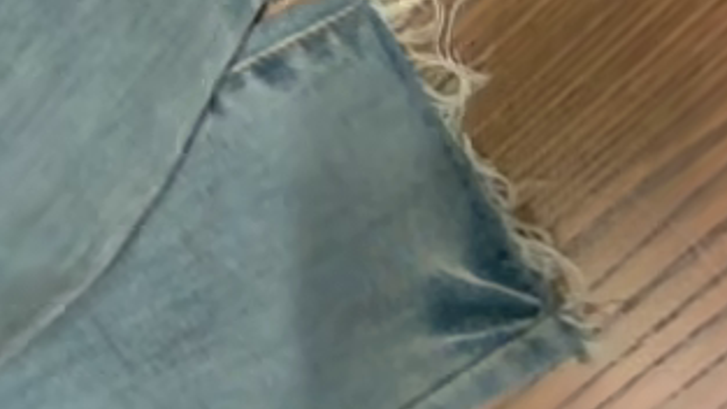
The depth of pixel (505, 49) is 21.9 cm.
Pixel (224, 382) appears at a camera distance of 24.6 cm.
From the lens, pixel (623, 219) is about 23.1 cm away.
